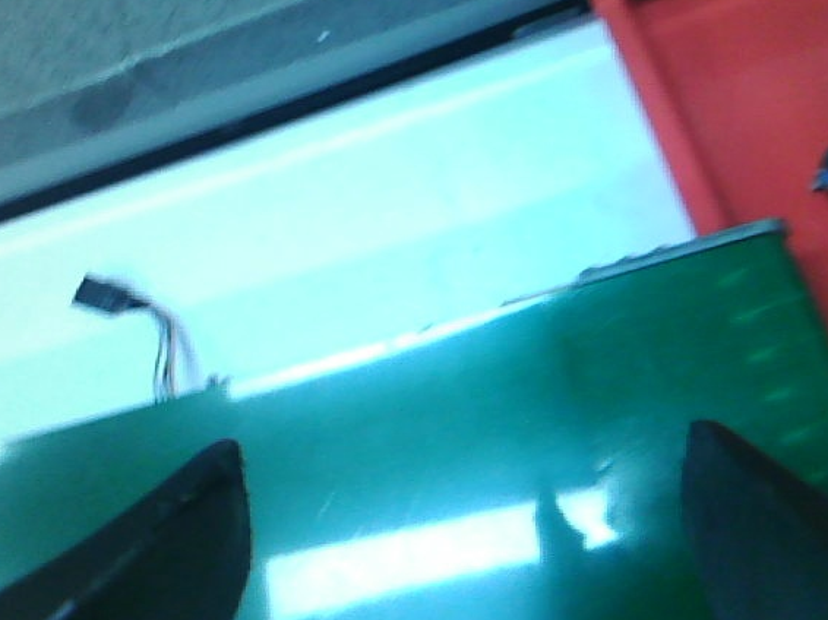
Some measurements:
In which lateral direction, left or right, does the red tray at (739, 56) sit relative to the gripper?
Right

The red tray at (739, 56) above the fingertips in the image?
Yes

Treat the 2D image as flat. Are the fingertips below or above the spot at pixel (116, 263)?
Below

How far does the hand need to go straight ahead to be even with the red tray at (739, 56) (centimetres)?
28.5 cm

